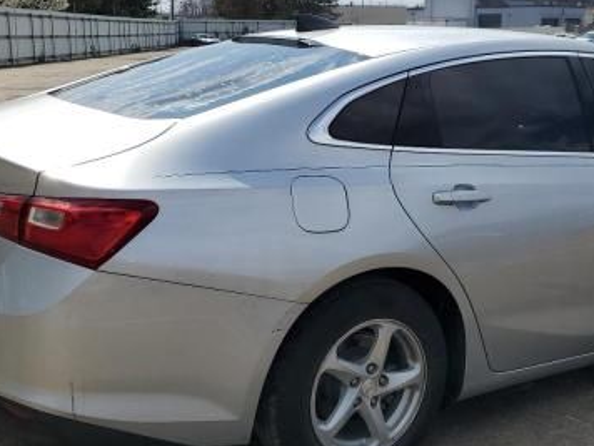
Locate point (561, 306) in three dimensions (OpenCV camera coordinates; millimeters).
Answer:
(1069, 338, 3526)

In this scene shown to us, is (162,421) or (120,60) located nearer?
(162,421)

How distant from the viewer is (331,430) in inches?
119

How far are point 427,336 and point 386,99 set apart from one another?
2.84 ft

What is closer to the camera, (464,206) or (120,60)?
(464,206)

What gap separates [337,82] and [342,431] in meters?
1.24

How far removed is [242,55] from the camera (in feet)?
12.3

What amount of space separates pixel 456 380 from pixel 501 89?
1164 millimetres

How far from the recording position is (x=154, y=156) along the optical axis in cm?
275

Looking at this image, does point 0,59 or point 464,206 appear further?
point 0,59

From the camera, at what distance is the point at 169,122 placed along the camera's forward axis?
2941 millimetres

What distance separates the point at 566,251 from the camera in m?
3.45

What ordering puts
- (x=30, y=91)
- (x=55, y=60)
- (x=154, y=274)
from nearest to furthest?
(x=154, y=274) → (x=30, y=91) → (x=55, y=60)

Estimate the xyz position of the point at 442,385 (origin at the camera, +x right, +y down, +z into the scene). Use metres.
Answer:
(0.55, 0.61, 3.30)

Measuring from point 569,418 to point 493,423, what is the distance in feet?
1.14

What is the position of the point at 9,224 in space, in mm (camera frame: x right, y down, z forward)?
(-856, 5, 2731)

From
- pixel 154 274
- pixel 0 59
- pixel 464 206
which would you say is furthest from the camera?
pixel 0 59

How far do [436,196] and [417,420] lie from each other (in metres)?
0.83

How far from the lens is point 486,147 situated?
3.35 meters

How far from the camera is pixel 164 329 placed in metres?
2.66

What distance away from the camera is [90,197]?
8.56ft

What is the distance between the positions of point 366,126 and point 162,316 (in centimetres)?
100

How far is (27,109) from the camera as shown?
353cm
